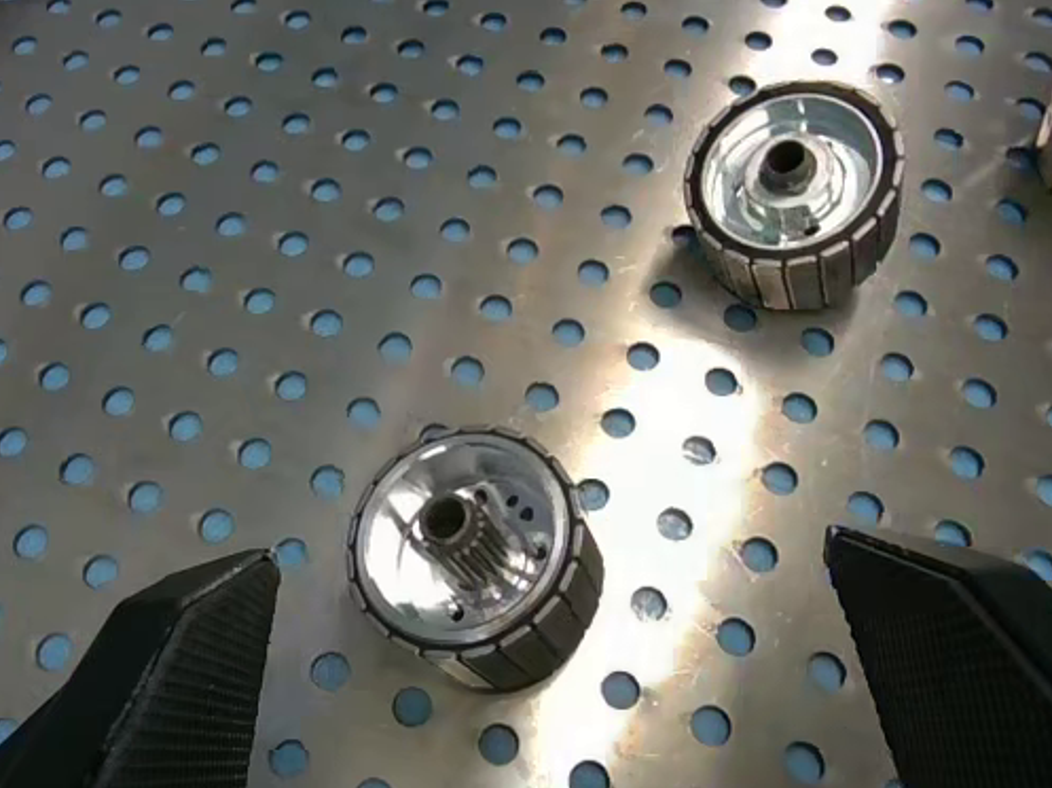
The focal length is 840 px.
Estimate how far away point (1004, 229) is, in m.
0.185
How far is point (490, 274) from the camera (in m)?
0.192
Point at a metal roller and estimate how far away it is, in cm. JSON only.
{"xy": [470, 587], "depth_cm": 14.4}
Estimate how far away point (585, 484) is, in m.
0.171
